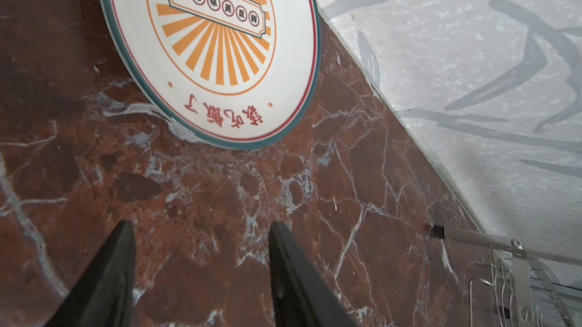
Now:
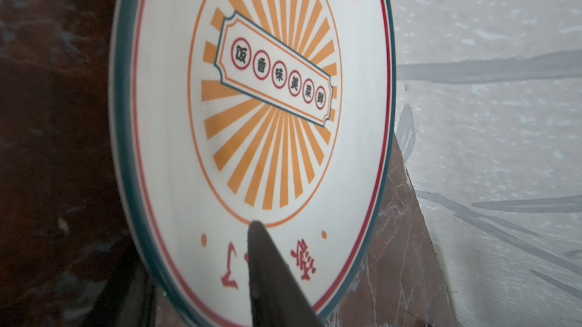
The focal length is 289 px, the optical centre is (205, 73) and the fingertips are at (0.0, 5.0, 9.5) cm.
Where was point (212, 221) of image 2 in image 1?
[175, 78]
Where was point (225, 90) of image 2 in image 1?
[174, 10]
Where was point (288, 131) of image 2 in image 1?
[228, 38]
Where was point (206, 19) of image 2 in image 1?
out of view
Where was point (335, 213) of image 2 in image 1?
[279, 92]
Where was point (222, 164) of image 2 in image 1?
[179, 52]
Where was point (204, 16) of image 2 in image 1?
out of view
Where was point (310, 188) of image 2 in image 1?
[256, 77]
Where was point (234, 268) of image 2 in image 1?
[194, 105]
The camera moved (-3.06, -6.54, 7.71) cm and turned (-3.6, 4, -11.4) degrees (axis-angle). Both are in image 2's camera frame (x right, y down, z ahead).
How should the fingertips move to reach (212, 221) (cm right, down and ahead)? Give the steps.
In image 1: (175, 78)
Lens distortion: small
With the camera's turn undone = (175, 78) rotated by (3.6, -4, 11.4) degrees = (156, 52)
Parallax in y = 52 − 221 = -169 px
Pixels from centre = 52 − 73 = -21 px
Depth = (focal length × move down − pixels from centre × move ahead) / parallax = (289 × (-6.54) − (-21) × 7.71) / (-169) = (-1890.06 − (-161.91)) / (-169) = -1728.15 / (-169) = 10.2 cm
Right of the camera ≈ 0.2 cm
Down from the camera ≈ 4.9 cm
From the fingertips = (right, down, depth) − fingertips = (0.2, 4.9, 10.2) − (0.0, 5.0, 9.5) = (0.2, -0.1, 0.7) cm
Is that point where the fingertips would close? maybe
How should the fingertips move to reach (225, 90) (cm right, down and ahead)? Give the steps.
In image 1: (174, 10)
Lens distortion: small
With the camera's turn undone = (174, 10) rotated by (3.6, -4, 11.4) degrees = (168, -17)
Parallax in y = -17 − 90 = -107 px
Pixels from centre = -17 − 73 = -90 px
Depth = (focal length × move down − pixels from centre × move ahead) / parallax = (289 × (-6.54) − (-90) × 7.71) / (-107) = (-1890.06 − (-693.9)) / (-107) = -1196.16 / (-107) = 11.2 cm
Right of the camera = (x − centre x) × depth / focal length = (225 − 205) × 11.2 / 289 = 0.8 cm
Down from the camera = (y − centre y) × depth / focal length = (90 − 73) × 11.2 / 289 = 0.7 cm
From the fingertips = (right, down, depth) − fingertips = (0.8, 0.7, 11.2) − (0.0, 5.0, 9.5) = (0.8, -4.3, 1.7) cm
Is that point where the fingertips would close? no
